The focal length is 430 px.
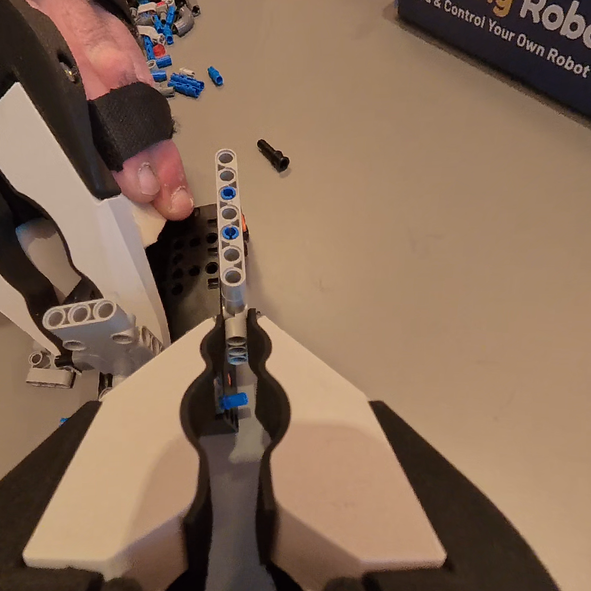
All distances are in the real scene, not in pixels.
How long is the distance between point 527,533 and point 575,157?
0.549ft

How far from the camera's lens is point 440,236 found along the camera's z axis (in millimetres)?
214

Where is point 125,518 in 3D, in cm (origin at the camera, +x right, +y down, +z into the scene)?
(-2.7, 3.6, 6.1)

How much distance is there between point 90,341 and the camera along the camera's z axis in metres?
0.122

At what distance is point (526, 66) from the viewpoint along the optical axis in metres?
0.242

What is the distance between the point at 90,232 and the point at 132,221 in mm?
15

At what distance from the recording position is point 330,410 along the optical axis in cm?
9.1

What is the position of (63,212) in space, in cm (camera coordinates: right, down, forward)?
(-7.9, -2.7, 14.1)

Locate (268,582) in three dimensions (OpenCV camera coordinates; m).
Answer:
(-0.010, 0.108, 0.146)

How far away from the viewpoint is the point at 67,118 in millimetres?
131

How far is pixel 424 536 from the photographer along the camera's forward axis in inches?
2.58

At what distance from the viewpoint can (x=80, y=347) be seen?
0.125 m

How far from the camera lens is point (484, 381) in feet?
0.583

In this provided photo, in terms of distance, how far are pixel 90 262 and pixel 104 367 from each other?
37 mm

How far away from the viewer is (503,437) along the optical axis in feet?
0.545
